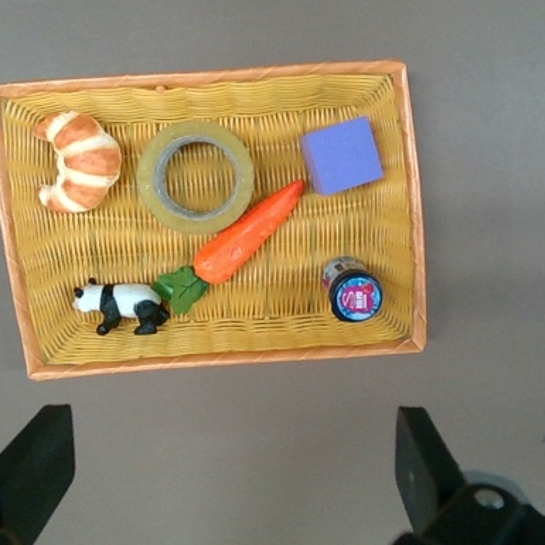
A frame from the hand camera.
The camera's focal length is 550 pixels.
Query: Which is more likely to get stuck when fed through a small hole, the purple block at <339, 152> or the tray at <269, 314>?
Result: the tray
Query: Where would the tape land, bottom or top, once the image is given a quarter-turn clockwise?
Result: top
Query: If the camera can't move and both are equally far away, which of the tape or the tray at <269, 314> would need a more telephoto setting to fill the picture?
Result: the tape
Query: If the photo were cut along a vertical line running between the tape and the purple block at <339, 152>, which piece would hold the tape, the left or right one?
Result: left
